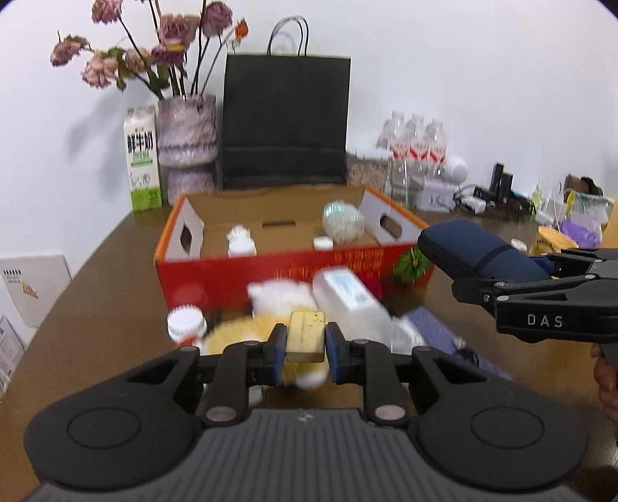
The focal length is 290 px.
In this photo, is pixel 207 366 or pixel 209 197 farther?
pixel 209 197

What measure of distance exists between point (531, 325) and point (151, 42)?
81.4 centimetres

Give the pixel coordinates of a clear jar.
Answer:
(342, 222)

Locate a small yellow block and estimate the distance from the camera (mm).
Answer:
[307, 335], 150 mm

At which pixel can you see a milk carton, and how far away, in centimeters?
[142, 158], 52.6 centimeters

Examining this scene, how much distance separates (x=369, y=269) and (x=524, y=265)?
0.176 metres

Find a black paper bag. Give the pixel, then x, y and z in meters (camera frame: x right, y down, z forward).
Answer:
(286, 124), at (-0.041, -0.271, 0.538)

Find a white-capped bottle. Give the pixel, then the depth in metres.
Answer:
[185, 323], 0.261 metres

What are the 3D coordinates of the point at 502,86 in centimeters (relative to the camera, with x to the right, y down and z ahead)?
(61.0, -53.7, 62.2)

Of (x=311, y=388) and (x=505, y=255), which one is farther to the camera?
(x=311, y=388)

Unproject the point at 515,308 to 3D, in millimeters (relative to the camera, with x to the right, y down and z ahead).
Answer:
(111, 26, 122)

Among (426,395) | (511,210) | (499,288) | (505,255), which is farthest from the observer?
(511,210)

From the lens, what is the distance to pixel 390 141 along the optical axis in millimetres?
646

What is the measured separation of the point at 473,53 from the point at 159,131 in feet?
2.807

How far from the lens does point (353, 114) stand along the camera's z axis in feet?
2.119

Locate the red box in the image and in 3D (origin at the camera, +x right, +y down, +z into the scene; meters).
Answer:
[270, 270], at (-0.036, 0.012, 0.287)

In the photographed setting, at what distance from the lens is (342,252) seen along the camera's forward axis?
29.8 cm

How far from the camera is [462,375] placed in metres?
0.075

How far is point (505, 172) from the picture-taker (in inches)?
30.38

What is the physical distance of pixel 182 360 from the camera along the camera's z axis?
8.4cm

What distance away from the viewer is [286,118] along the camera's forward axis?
0.532 m

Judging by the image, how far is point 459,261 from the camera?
0.201 metres
